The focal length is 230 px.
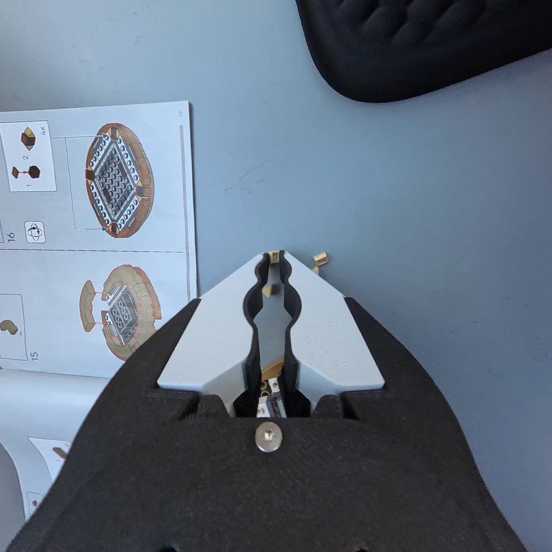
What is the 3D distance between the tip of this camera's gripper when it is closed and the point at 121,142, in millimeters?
128

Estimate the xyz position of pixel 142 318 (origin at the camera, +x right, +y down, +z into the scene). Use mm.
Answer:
(-100, 32, 173)

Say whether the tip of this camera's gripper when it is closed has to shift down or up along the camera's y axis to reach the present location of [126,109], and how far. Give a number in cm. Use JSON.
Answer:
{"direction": "up", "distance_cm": 9.5}

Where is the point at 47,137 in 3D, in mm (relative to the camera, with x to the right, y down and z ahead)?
(-159, -96, 161)

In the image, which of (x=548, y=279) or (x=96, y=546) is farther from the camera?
(x=548, y=279)

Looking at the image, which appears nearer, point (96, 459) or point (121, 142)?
point (96, 459)

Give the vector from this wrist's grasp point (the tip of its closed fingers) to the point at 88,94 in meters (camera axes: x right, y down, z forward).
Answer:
(-0.124, -0.106, 0.001)

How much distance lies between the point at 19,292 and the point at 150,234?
12.2cm

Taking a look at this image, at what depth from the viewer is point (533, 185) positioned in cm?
13.2

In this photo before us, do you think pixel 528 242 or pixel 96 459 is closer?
pixel 96 459

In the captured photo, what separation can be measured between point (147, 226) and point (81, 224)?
0.051m

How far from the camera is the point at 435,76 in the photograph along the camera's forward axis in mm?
122

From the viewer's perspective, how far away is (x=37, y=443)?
0.636ft

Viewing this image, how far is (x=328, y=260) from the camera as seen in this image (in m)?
0.149

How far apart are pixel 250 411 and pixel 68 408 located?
143mm

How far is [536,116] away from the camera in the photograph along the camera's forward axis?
127 millimetres

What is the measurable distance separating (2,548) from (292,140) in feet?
1.513

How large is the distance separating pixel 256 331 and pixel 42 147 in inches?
8.20

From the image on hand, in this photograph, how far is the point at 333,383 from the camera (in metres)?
0.064

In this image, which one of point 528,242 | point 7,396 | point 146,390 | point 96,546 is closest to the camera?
point 96,546

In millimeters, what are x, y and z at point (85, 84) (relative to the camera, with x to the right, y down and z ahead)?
(-126, -127, 153)

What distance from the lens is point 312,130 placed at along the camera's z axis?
0.465 ft

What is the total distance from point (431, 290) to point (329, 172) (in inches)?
3.88

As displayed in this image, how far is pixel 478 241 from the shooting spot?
140 millimetres

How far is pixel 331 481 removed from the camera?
4.4 centimetres

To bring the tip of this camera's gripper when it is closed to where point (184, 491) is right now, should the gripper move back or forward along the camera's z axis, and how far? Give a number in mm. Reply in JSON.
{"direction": "back", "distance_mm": 110}

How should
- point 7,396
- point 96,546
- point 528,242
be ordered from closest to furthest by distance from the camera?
point 96,546 → point 528,242 → point 7,396
